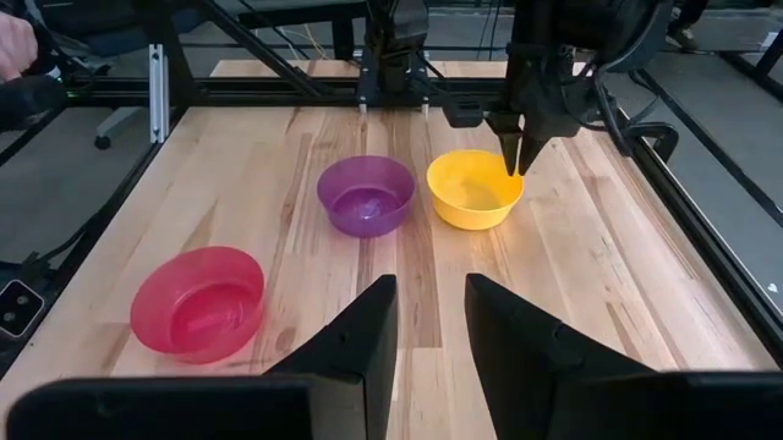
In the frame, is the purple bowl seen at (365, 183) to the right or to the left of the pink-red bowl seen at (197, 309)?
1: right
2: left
1
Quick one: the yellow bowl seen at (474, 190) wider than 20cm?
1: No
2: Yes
1
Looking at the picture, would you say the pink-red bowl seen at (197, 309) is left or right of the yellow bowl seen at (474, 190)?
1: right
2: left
2
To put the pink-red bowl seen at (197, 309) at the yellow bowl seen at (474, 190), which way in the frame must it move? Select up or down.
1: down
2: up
2
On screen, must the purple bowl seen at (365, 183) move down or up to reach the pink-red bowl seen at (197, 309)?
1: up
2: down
2
